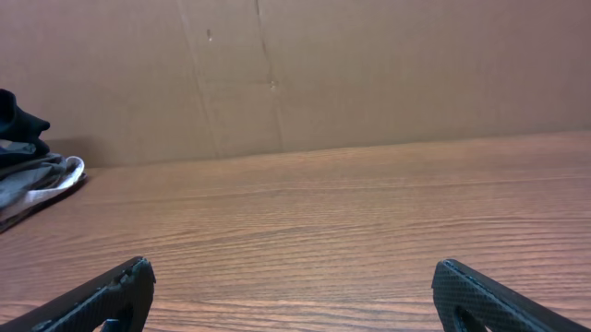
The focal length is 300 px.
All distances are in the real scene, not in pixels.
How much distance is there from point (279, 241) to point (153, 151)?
43.6cm

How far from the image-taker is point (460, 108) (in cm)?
59.2

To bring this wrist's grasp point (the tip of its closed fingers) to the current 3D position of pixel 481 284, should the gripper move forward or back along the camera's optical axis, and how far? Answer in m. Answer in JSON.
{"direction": "back", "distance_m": 0.022}

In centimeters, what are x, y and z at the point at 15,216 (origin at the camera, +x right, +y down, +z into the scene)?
(-48.8, 9.1, 52.2)

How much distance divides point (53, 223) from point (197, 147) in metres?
0.29

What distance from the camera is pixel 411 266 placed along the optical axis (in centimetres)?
32.5

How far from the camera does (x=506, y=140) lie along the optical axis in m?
0.57

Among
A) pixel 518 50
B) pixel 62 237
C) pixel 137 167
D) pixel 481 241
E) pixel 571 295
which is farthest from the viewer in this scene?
pixel 137 167

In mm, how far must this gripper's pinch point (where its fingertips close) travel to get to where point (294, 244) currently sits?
296

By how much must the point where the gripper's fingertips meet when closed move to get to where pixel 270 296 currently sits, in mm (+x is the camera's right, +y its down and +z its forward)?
(-24, 104, 220)

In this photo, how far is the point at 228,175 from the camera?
58.4 centimetres

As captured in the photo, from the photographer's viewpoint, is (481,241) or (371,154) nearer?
(481,241)

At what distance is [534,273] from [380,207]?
0.18 metres

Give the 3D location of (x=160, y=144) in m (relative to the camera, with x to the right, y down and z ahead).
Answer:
(-0.298, -0.046, 0.671)

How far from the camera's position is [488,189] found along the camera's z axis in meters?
0.43

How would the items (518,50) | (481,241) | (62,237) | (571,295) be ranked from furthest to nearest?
(518,50) > (62,237) > (481,241) > (571,295)

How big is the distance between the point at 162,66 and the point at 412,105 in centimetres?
50.6

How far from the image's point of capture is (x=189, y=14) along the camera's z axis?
549mm

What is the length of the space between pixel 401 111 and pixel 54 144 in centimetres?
78.2

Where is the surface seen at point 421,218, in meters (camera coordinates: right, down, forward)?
(0.170, 0.071, 0.395)

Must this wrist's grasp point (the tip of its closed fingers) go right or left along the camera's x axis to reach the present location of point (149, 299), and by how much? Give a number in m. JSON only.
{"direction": "left", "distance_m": 0.045}

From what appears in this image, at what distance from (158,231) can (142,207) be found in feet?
0.33

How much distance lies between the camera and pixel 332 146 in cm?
64.6

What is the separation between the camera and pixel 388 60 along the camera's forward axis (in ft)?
1.85

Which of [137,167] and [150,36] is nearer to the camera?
[150,36]

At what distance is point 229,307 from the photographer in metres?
0.31

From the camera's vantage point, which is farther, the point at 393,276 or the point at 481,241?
the point at 481,241
